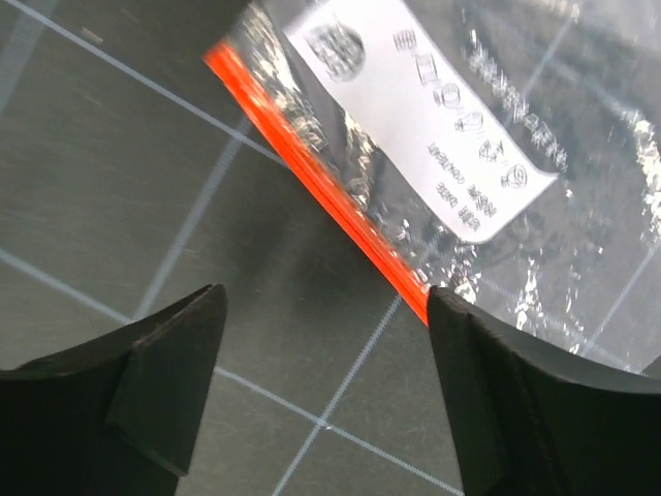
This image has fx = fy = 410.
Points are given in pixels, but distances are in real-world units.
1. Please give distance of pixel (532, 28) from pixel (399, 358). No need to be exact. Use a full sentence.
The distance from pixel (532, 28) to pixel (399, 358) is 17 cm.
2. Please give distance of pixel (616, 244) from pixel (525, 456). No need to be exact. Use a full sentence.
The distance from pixel (616, 244) to pixel (525, 456) is 18 cm.
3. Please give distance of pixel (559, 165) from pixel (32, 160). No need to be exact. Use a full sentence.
The distance from pixel (559, 165) to pixel (32, 160) is 25 cm.
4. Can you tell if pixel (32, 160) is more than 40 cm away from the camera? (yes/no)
No
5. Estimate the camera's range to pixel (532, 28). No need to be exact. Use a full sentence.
From where the picture was taken, pixel (532, 28) is about 19 cm away.
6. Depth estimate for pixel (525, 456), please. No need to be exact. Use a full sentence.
Pixel (525, 456) lies at roughly 7 cm from the camera.
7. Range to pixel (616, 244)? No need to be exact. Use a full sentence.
The z-distance from the camera to pixel (616, 244) is 21 cm.
